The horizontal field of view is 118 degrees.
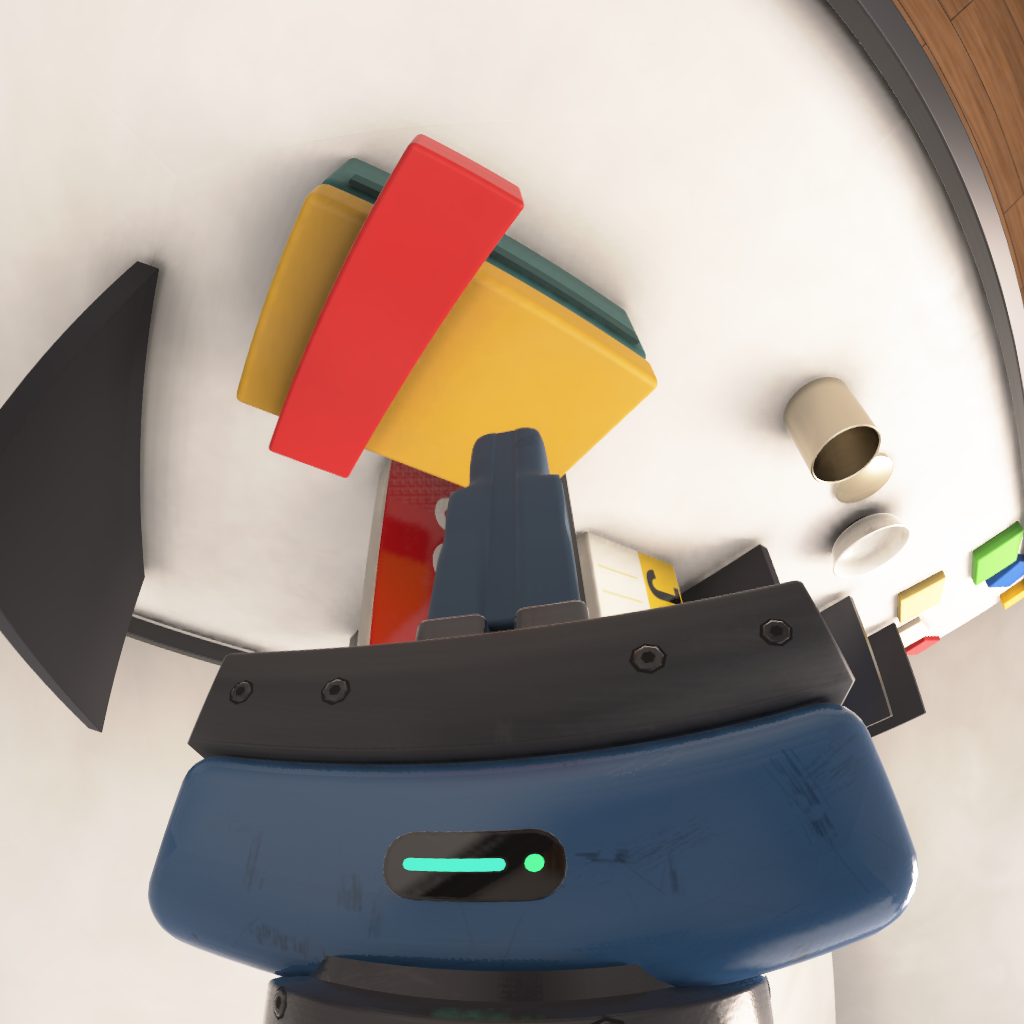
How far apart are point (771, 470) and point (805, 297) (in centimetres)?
16.4

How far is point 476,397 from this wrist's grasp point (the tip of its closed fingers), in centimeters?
7.7

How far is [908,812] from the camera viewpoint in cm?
120.7

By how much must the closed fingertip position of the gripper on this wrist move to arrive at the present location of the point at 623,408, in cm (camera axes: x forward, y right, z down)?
(7.3, 5.2, -3.6)

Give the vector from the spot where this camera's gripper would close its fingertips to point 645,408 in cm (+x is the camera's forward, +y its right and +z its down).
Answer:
(16.7, 8.9, -5.6)

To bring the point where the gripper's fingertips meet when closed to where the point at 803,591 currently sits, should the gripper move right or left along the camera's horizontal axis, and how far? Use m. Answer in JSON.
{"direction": "right", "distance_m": 0.041}

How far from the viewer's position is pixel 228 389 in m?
0.282

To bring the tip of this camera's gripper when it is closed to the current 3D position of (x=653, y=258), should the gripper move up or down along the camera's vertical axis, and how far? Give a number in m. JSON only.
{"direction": "up", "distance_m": 0.123}

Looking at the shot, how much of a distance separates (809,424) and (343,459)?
11.51 inches

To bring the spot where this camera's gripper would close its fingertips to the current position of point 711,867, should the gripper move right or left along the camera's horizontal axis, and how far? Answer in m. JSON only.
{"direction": "right", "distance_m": 0.018}

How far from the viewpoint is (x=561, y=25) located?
0.454 ft

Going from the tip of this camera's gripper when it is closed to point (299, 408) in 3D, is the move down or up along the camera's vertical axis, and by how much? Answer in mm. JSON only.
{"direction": "up", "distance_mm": 29}

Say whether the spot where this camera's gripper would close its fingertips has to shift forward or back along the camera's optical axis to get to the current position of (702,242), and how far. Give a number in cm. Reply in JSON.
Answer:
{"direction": "forward", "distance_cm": 7.2}

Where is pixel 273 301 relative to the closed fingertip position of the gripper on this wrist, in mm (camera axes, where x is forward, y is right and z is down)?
(16, -96, -71)

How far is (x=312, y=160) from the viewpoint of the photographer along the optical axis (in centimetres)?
18.1

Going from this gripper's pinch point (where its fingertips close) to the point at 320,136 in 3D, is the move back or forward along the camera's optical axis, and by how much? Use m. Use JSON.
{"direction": "forward", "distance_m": 0.019}

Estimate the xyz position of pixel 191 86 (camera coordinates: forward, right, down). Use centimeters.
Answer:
(13.5, -15.0, -19.9)

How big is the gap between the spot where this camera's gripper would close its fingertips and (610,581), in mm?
273

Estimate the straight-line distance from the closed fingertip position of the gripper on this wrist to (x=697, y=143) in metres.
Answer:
0.190

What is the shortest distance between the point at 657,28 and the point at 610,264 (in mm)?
130
